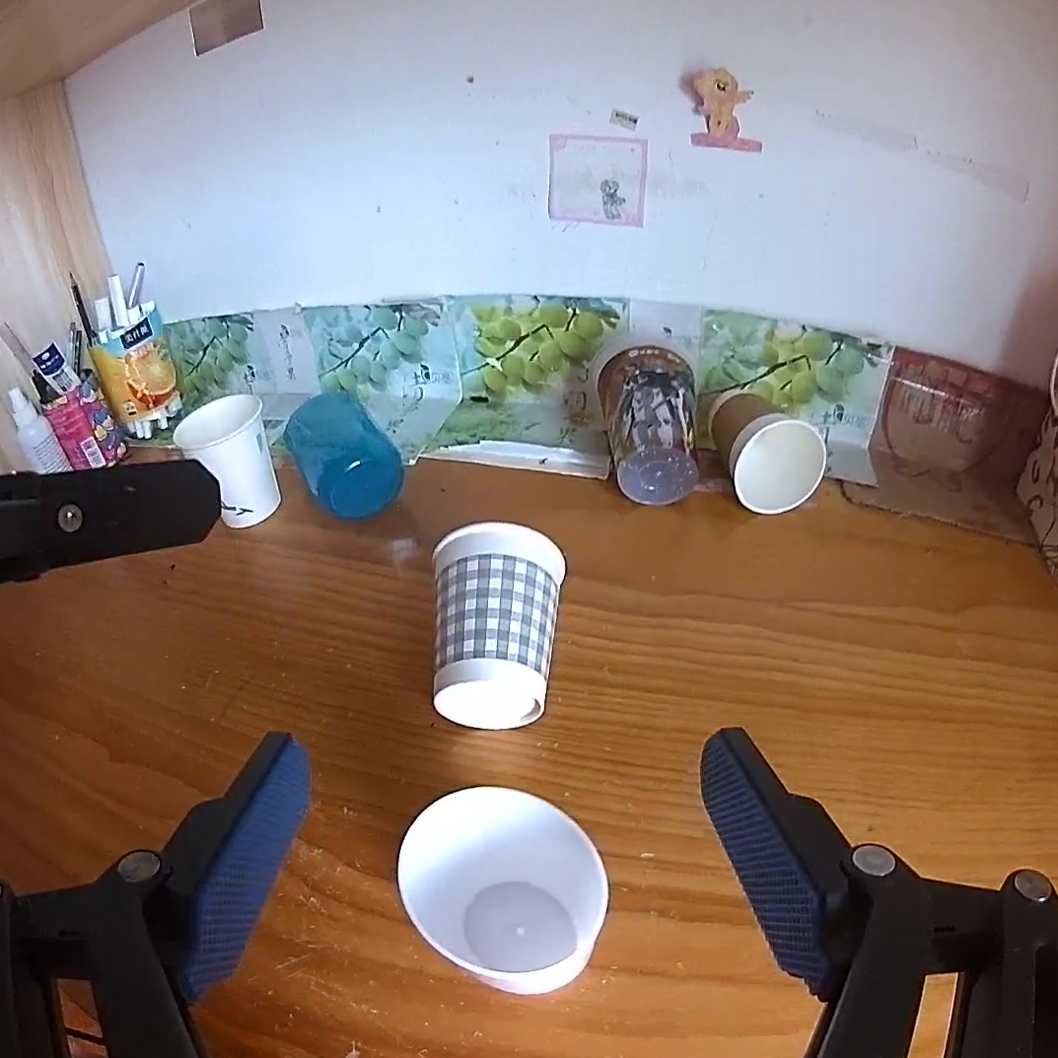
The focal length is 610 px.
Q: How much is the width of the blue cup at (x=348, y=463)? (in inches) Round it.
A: 3 in
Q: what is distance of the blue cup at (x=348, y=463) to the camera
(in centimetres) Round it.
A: 41 cm
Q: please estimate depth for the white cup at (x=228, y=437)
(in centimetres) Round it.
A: 39 cm
